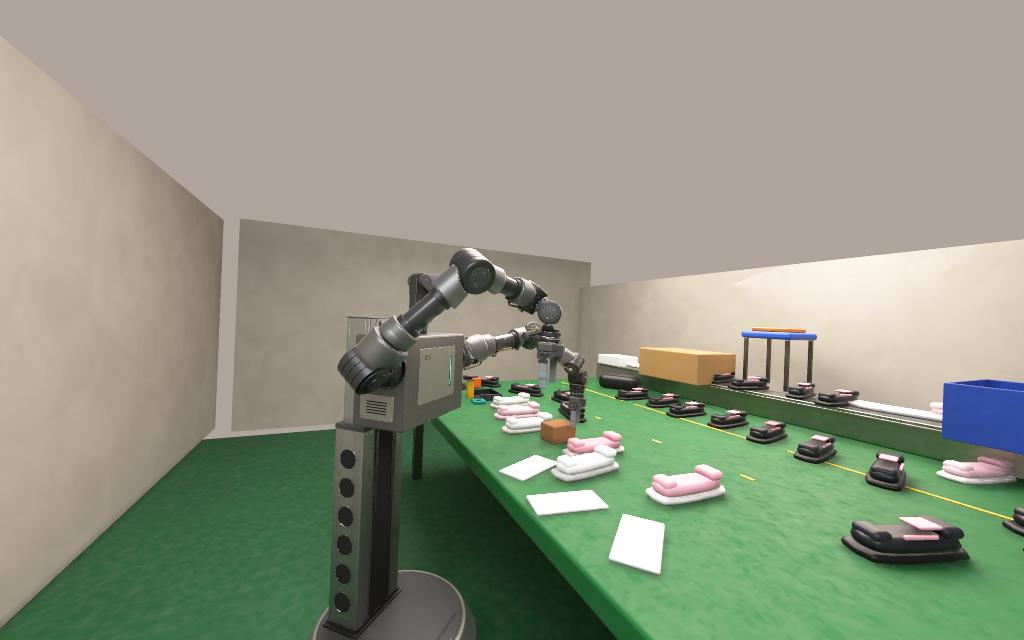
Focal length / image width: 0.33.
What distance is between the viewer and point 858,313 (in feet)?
8.544

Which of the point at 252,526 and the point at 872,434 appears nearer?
the point at 872,434

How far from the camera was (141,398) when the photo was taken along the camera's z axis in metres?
2.399

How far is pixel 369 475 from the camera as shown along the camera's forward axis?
1190 mm

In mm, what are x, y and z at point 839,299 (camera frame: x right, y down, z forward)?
(2387, -149, 2706)

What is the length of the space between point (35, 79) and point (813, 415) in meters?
3.889

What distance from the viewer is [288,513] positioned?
2315 millimetres

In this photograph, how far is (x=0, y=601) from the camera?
4.659ft

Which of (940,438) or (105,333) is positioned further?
(105,333)

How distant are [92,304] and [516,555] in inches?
99.90

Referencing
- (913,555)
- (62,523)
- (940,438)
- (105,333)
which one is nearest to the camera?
(913,555)

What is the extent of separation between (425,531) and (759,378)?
228.8 centimetres

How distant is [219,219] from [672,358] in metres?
4.494

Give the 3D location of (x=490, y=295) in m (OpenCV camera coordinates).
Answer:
(-0.291, -0.331, 5.018)

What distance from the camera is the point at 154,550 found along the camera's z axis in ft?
6.277

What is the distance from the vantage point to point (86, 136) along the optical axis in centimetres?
178.9

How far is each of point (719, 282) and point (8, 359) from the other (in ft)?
14.730

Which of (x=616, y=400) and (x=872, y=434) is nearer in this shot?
(x=872, y=434)

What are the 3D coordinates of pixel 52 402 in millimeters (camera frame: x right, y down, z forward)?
(-2032, 365, 1642)

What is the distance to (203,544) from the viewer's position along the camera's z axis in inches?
77.86

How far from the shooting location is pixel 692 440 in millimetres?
1769

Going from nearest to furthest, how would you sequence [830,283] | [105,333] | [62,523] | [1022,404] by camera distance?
[1022,404]
[62,523]
[105,333]
[830,283]

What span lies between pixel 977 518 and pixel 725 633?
111.5 cm
